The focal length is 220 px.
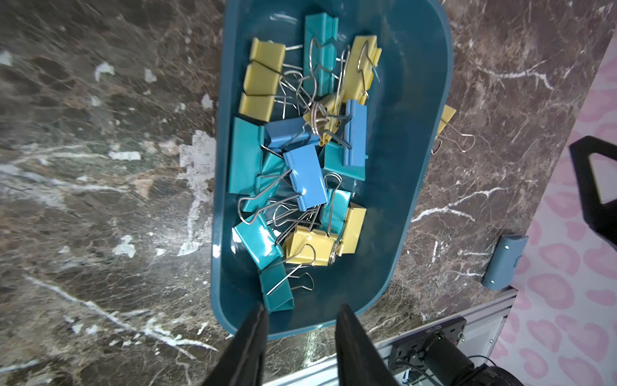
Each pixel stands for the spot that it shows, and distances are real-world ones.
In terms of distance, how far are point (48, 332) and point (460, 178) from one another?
1.549 ft

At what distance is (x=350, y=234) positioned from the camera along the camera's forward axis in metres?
0.23

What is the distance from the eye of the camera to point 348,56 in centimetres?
18.7

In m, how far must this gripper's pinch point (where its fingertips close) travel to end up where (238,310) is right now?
0.10

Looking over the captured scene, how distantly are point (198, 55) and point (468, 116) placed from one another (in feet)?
1.05

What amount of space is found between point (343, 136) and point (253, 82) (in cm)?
8.2

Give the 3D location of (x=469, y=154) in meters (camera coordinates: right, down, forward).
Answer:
(0.241, -0.050, 0.308)

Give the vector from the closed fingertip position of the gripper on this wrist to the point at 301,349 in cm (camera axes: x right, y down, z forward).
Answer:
(0.1, 14.7, 19.5)

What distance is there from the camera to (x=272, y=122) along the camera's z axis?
0.564ft

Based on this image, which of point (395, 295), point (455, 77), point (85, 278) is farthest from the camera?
point (395, 295)

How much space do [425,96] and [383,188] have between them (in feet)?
0.27

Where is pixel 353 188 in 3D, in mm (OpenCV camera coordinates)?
(58, -5, 238)

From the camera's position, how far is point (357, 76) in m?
0.19

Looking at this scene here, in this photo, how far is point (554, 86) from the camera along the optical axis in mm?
339

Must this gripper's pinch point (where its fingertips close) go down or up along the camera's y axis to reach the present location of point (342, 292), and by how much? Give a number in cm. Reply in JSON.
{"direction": "down", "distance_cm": 4.6}

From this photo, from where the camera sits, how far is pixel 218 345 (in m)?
0.24

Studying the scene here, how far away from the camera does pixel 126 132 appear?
0.15m

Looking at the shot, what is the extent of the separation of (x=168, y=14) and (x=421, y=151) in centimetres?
20.7

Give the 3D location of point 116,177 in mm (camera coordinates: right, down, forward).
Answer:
(-134, -11, 156)

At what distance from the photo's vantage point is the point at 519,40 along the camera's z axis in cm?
27.8

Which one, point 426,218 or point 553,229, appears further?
point 553,229

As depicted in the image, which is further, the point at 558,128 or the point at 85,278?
the point at 558,128

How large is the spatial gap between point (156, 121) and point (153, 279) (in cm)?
12.6

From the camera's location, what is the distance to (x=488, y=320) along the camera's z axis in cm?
52.5

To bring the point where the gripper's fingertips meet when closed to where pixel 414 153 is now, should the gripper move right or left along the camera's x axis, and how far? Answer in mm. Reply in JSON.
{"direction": "right", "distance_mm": 98}

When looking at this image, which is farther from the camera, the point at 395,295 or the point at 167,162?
the point at 395,295

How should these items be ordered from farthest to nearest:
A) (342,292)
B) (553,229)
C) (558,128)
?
(553,229)
(558,128)
(342,292)
